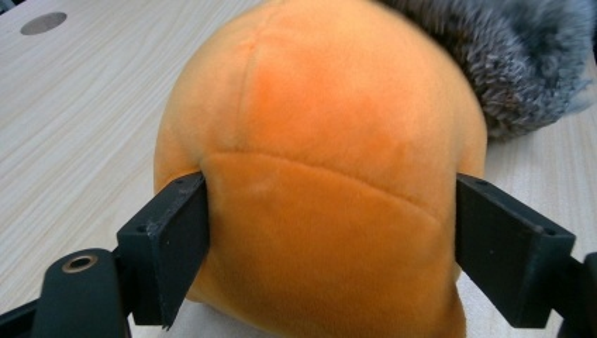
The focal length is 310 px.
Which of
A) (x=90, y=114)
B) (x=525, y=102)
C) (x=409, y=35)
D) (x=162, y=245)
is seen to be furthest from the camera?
(x=90, y=114)

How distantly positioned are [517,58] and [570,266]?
0.312ft

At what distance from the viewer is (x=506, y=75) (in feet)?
0.410

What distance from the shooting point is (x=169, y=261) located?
65 mm

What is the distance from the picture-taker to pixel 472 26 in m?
0.118

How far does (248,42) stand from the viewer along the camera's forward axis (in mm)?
83

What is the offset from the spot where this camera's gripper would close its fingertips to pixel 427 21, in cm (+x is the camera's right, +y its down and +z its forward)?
(3.9, -6.3, 0.4)

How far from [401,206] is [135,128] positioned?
20.4 centimetres

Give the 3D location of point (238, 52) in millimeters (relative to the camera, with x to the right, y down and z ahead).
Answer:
(-16, -31, 82)

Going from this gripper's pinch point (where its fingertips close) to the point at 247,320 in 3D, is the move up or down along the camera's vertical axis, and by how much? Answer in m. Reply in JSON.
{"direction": "down", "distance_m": 0.038}

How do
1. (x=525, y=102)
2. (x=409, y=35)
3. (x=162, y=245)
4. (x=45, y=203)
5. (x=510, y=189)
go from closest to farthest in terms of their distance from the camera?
(x=162, y=245) → (x=409, y=35) → (x=525, y=102) → (x=510, y=189) → (x=45, y=203)

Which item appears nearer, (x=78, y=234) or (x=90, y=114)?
(x=78, y=234)

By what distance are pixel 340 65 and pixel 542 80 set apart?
107 mm

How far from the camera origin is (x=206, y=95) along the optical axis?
8.4 centimetres

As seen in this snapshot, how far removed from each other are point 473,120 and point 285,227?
0.074 m

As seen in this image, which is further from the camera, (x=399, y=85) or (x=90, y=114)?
(x=90, y=114)

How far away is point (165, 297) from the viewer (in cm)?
6.4

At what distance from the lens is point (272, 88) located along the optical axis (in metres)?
0.076

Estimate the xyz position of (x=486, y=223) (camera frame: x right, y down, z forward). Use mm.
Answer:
(47, 14, 75)

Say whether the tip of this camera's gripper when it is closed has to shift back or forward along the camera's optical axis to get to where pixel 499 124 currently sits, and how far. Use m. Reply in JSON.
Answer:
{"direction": "forward", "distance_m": 0.032}

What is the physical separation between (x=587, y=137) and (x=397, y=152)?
169 millimetres

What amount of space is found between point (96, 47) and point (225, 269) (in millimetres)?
309

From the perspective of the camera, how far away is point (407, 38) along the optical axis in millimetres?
87

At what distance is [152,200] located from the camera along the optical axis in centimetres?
7.3

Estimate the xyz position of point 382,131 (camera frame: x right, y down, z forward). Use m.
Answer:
(0.020, -0.009, 0.073)

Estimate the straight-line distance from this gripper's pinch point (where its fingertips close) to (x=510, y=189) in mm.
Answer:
107

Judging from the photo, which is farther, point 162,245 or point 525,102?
point 525,102
